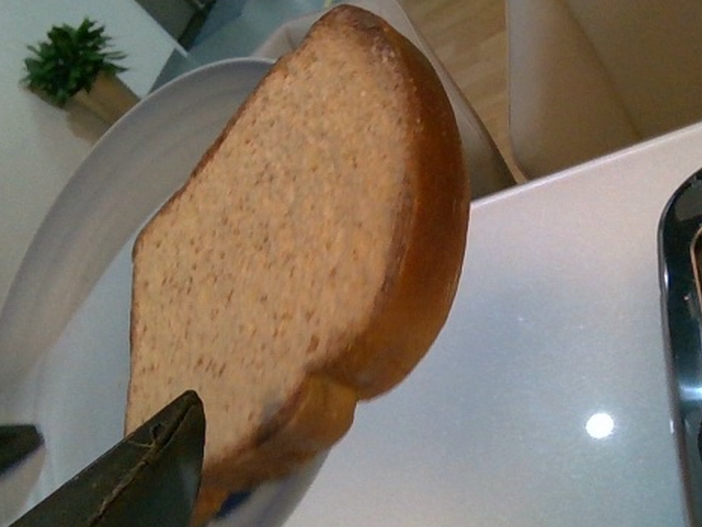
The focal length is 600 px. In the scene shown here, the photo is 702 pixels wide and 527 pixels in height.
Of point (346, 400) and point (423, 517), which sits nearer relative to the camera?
point (346, 400)

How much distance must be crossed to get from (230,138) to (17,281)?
15.0 centimetres

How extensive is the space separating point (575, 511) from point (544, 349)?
137 millimetres

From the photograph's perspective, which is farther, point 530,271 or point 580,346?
point 530,271

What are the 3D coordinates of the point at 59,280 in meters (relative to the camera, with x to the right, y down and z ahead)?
(-0.131, 0.008, 0.282)

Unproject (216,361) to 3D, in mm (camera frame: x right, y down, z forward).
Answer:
(-33, 25, 152)

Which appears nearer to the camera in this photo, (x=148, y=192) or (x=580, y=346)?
(x=148, y=192)

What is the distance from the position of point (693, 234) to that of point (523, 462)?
0.847ft

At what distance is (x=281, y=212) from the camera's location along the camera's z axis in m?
0.147

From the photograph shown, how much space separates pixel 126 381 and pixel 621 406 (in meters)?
0.345

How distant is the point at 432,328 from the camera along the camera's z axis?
11.2cm

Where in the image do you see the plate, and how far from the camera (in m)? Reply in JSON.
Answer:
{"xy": [56, 305], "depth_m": 0.280}

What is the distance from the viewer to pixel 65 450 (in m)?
0.242

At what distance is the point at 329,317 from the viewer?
4.60 inches

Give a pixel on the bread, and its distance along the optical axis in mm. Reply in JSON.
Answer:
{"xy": [298, 246], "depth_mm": 135}

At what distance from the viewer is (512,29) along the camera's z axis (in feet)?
2.098

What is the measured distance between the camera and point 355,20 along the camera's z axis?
0.149 metres

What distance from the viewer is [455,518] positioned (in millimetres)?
456

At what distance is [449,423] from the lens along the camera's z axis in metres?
0.511
